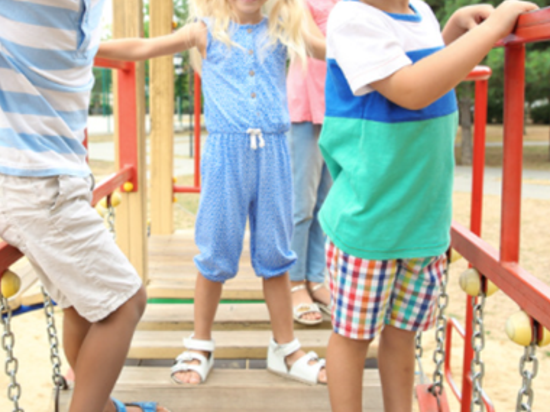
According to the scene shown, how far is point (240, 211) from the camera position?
7.38 ft

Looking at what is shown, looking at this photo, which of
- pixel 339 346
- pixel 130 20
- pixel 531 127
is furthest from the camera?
pixel 531 127

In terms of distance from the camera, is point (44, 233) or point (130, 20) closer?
point (44, 233)

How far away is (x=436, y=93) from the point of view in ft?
4.46

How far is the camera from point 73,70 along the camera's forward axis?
149 cm

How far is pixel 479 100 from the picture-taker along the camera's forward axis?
8.53ft

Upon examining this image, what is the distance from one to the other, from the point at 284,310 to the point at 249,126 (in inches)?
26.3

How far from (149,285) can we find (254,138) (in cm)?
142

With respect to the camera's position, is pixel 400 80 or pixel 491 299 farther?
pixel 491 299

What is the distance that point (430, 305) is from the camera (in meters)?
1.72

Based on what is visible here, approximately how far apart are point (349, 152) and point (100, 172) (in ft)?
47.1

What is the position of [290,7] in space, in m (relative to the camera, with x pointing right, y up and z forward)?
(0.05, 0.70, 2.27)

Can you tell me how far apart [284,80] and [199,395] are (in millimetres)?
1134

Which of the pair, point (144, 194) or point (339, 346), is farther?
point (144, 194)

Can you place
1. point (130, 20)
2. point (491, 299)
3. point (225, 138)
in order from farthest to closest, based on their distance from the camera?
point (491, 299) → point (130, 20) → point (225, 138)

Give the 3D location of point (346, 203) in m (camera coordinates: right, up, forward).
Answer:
(0.17, 0.01, 1.60)

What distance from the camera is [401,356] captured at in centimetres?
174

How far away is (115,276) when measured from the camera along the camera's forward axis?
5.11 ft

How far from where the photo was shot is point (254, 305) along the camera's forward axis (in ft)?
10.3

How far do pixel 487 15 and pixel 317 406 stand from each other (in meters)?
1.36

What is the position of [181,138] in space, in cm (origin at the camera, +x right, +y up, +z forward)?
(-409, 298, 2827)

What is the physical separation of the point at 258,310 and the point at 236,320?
17 centimetres

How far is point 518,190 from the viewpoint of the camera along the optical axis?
151 cm
